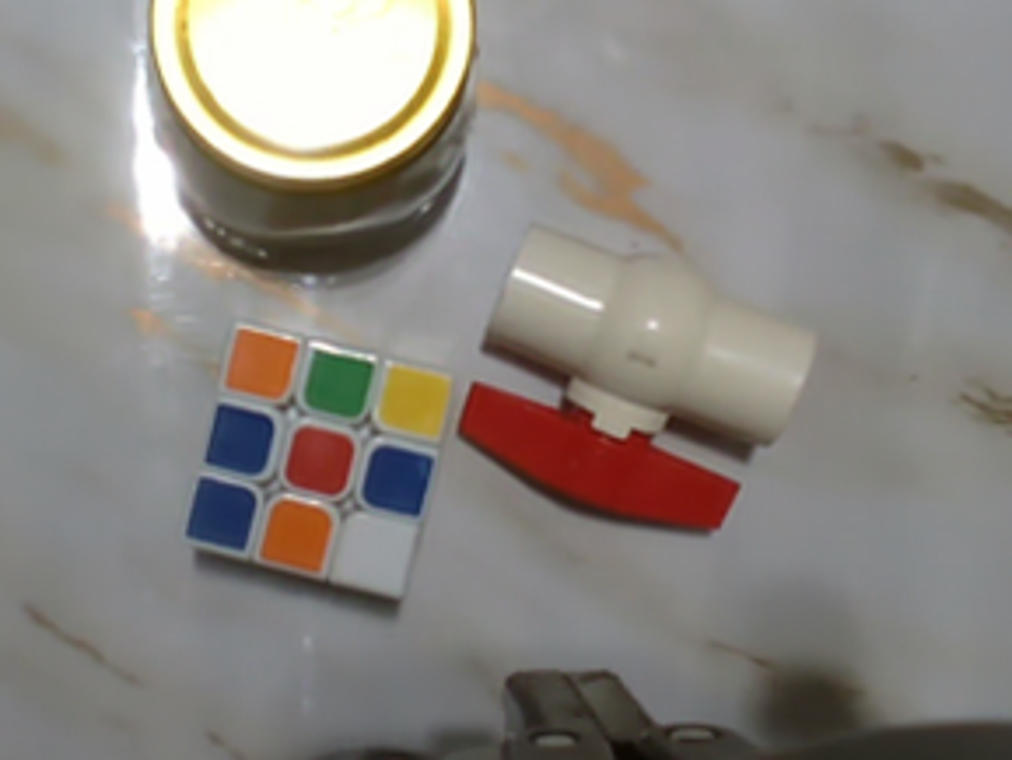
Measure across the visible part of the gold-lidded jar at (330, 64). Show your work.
Physical size ~ 6.8 cm
Endpoints: (155, 64), (470, 64)
Apparent size = 470 - 155 = 315 px
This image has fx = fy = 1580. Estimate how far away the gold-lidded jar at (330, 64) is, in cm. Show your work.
Distance = focal length * physical size / apparent size = 1580 * 6.8 / 315 = 34.1 cm
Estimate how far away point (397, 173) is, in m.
0.35
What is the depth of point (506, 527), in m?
0.42
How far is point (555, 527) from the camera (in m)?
0.42
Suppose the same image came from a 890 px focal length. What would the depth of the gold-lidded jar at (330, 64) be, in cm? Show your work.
Distance = focal length * physical size / apparent size = 890 * 6.8 / 315 = 19.2 cm
